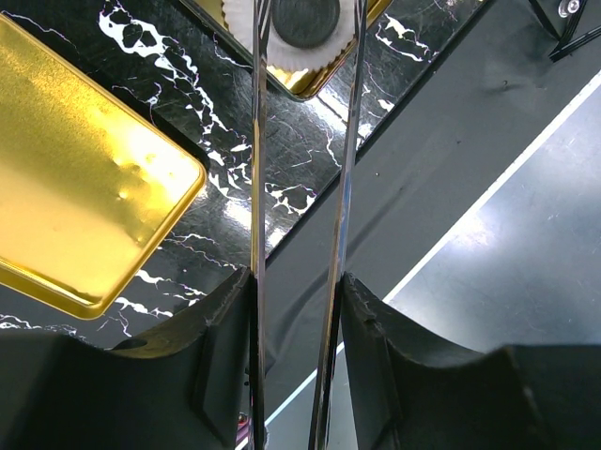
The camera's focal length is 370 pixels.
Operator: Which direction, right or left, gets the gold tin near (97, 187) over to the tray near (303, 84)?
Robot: Right
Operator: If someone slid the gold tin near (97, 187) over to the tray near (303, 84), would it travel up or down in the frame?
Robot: Up
